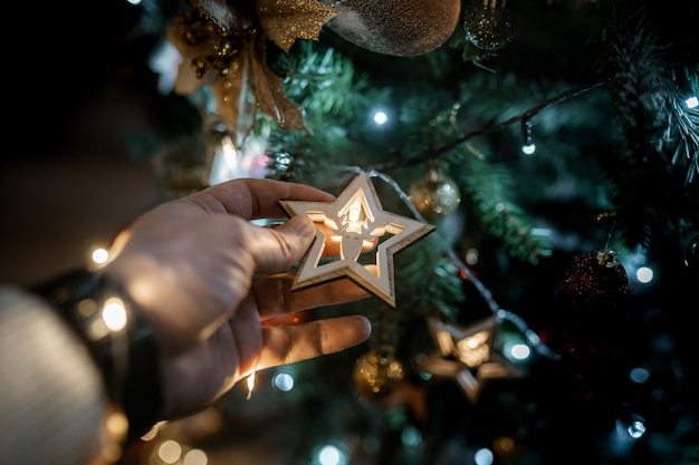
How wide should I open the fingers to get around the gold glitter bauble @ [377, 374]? 0.042 m
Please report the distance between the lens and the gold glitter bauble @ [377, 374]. 0.511 m
